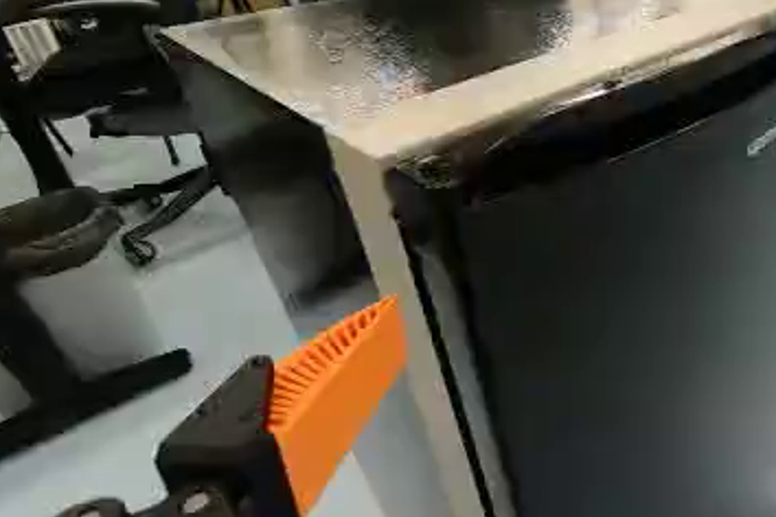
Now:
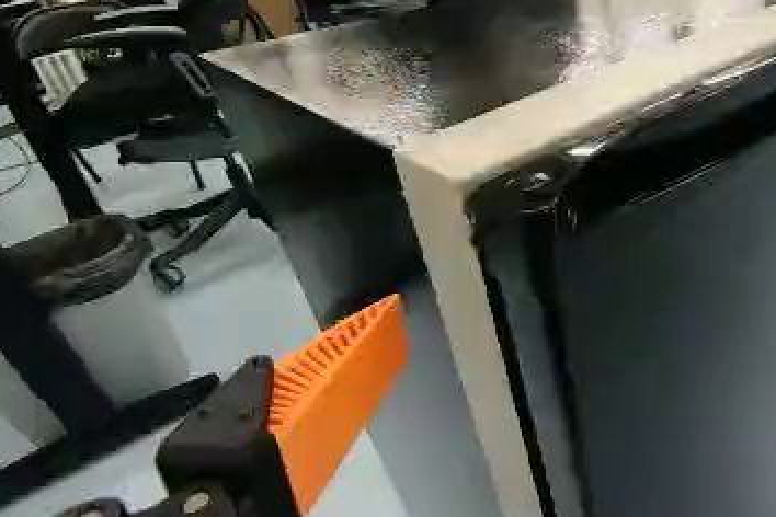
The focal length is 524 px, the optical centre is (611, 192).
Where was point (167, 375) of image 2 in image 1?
[137, 349]
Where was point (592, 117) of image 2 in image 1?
[514, 104]
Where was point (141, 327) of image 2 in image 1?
[111, 301]
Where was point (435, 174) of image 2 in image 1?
[359, 152]
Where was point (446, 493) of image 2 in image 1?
[396, 461]
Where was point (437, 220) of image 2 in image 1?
[364, 195]
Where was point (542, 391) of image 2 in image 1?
[460, 355]
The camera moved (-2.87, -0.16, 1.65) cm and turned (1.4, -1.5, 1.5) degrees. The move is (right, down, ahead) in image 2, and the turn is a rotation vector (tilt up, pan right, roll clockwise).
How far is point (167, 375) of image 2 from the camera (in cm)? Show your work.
Same point in image 1: (137, 349)
Lens distortion: too large to triangulate
Depth by eye ~ 108.3 cm
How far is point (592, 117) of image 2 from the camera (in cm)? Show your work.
Same point in image 1: (514, 104)
Lens distortion: small
Without the rotation = (514, 104) rotated by (-1.4, 1.5, -1.5) degrees = (526, 120)
Parallax in x = 526 - 592 = -66 px
Pixels from centre = 526 - 611 = -85 px
Depth = (focal length * move right - pixels from centre * move ahead) / parallax = (524 * (-2.87) - (-85) * 1.65) / (-66) = (-1503.88 - (-140.25)) / (-66) = -1363.63 / (-66) = 20.7 cm
